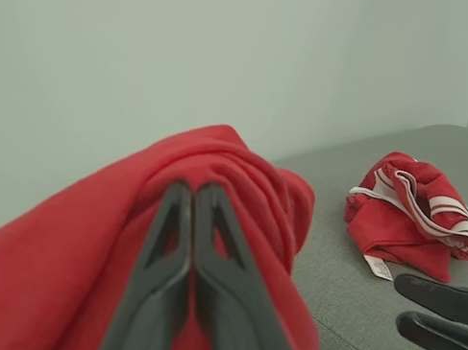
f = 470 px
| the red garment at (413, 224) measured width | 11.4 cm. |
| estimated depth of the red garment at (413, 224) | 52.8 cm. |
